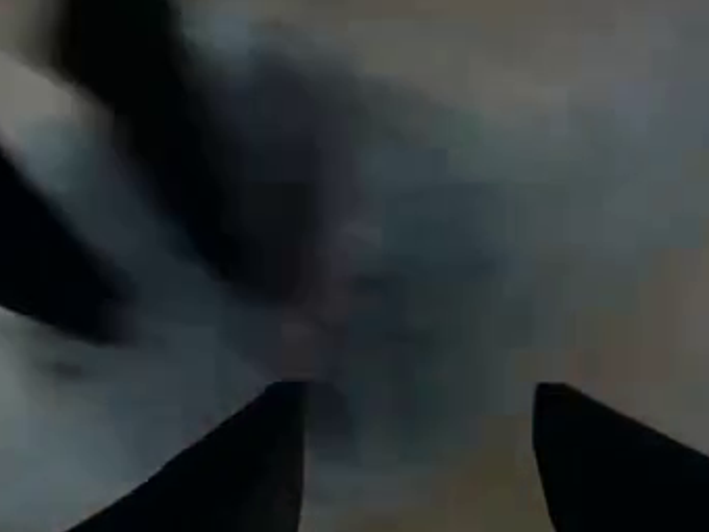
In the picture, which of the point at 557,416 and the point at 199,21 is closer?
the point at 557,416

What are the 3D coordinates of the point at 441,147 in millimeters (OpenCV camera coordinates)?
(31, -43, 247)

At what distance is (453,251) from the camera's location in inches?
9.00

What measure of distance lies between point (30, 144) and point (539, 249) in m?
0.293

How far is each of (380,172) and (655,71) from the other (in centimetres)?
9.8

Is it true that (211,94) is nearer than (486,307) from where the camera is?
No

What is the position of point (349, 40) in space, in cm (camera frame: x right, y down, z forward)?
(-0.2, -9.4, 28.8)

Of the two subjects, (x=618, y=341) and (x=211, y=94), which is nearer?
(x=618, y=341)

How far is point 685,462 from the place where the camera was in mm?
75

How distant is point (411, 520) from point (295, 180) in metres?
0.139

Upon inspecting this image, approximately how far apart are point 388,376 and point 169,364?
97 millimetres

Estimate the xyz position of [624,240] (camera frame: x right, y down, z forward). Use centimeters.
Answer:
(8.1, -0.7, 20.3)

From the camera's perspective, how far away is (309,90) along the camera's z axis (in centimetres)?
28.9

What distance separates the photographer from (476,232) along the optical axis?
0.746 feet

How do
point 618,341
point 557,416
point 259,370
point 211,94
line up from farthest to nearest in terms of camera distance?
point 211,94 > point 259,370 > point 618,341 > point 557,416

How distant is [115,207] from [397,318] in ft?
0.533

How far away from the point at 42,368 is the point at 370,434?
0.557 feet

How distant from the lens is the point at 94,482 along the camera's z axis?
26.5 centimetres

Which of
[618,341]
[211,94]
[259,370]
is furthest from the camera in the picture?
[211,94]

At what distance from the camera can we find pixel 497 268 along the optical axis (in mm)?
219

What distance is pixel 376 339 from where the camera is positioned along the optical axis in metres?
0.230

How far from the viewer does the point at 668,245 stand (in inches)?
7.72

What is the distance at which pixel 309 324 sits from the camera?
0.805ft
